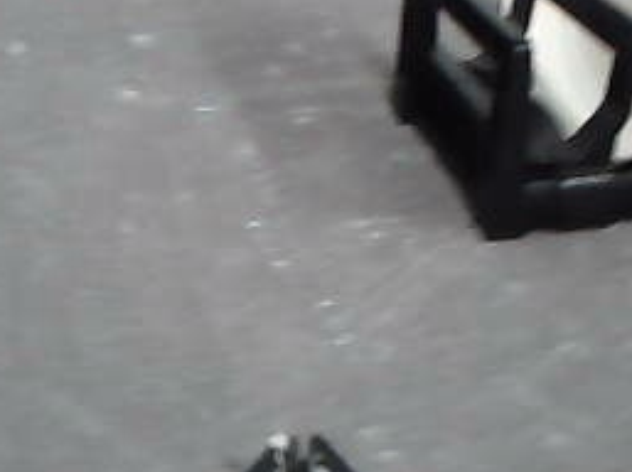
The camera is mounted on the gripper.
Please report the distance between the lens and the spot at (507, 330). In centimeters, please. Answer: 37.3
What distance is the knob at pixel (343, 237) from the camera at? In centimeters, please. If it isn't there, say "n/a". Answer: n/a
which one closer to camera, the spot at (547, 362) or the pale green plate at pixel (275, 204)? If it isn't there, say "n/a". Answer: n/a
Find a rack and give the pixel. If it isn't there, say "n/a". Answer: (527, 129)
